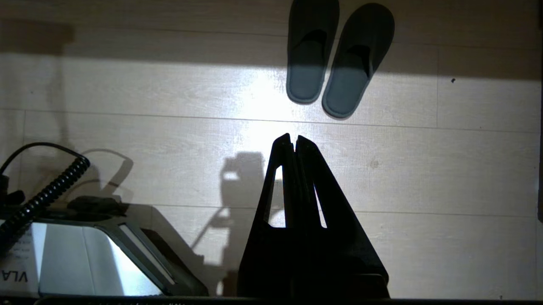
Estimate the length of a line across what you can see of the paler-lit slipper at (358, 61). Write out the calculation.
Physical size: about 9.7 cm
Edges: (336, 51), (376, 69)
Size in pixels = sqrt((376 - 336)^2 + (69 - 51)^2) = 44 px
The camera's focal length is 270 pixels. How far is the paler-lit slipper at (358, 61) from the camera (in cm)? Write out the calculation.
Distance = focal length * physical size / size in pixels = 270 * 9.7 / 44 = 59.5 cm
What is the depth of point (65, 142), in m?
0.592
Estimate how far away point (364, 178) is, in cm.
61.6
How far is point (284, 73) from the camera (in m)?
0.617
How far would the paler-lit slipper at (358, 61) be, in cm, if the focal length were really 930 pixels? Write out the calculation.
Distance = focal length * physical size / size in pixels = 930 * 9.7 / 44 = 205.0 cm
